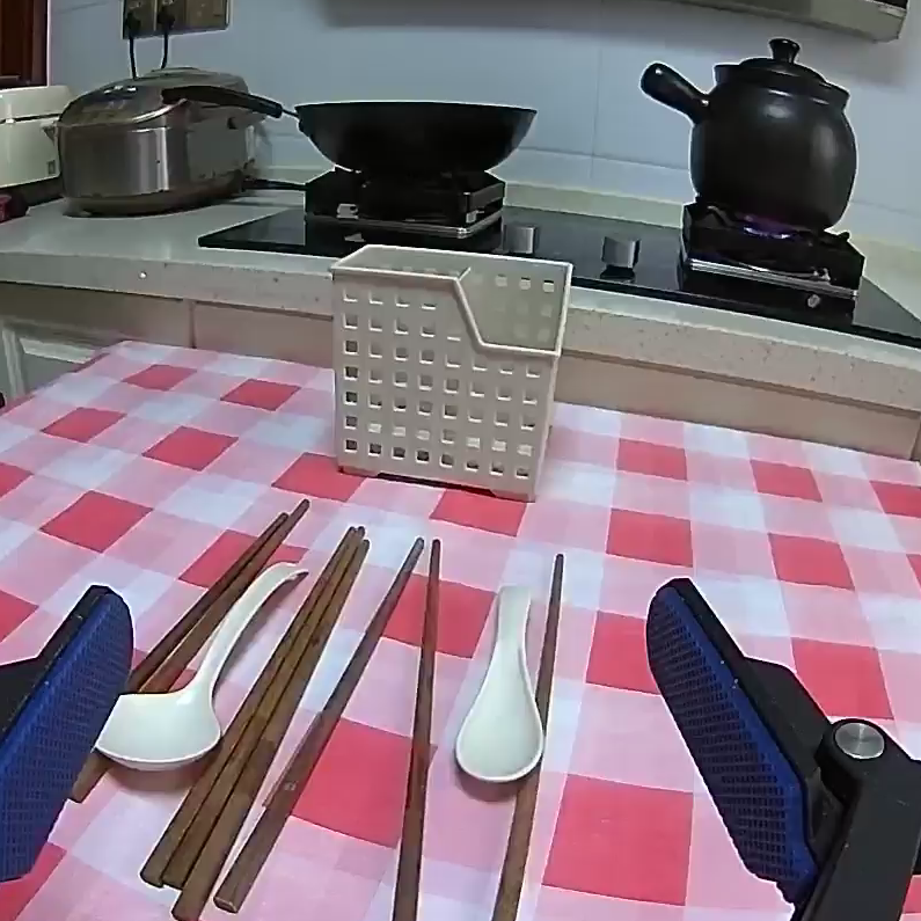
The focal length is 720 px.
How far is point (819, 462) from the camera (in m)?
0.530
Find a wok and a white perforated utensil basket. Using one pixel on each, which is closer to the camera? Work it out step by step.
Wok: pixel (409, 140), depth ≈ 78.4 cm
White perforated utensil basket: pixel (447, 344), depth ≈ 44.3 cm
Depths: 44.3 < 78.4
Answer: white perforated utensil basket
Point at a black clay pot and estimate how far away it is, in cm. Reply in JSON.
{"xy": [769, 145], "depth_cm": 66.5}
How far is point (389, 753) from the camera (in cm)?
27.8
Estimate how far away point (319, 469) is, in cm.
50.8
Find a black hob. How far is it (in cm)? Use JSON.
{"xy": [673, 280], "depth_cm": 66.8}
